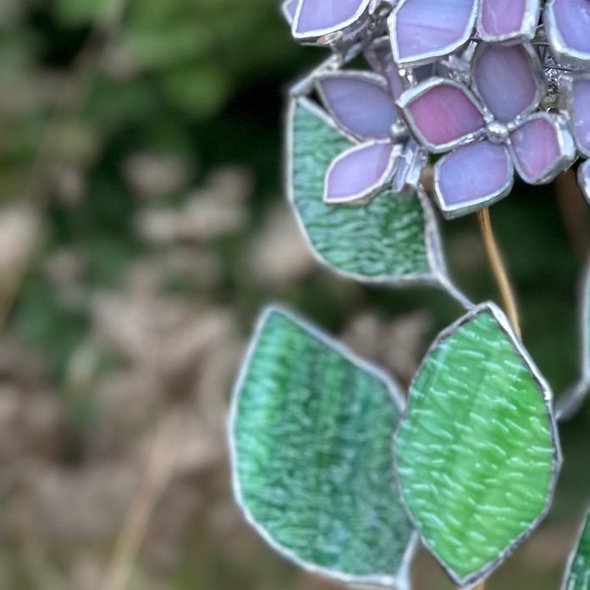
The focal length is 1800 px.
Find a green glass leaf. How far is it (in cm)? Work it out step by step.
Position in the image: (477, 447)
Edge pixels: (468, 587), (484, 306)
Size in the image = √((484 − 468)² + (587 − 306)²) = 281 px
Real size ≈ 6.9 cm
Distance from the camera = focal length × real size ÷ size in the image = 1800 × 6.9 ÷ 281 = 44.2 cm
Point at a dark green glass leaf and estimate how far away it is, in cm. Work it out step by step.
Position in the image: (318, 451)
Edge pixels: (272, 308), (361, 582)
Size in the image = √((361 − 272)² + (582 − 308)²) = 288 px
Real size ≈ 7.8 cm
Distance from the camera = focal length × real size ÷ size in the image = 1800 × 7.8 ÷ 288 = 48.8 cm
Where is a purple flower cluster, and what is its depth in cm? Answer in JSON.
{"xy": [523, 0], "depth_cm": 41.4}
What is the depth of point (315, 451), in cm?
48.8
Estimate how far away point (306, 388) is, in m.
0.495
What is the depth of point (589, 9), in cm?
42.1
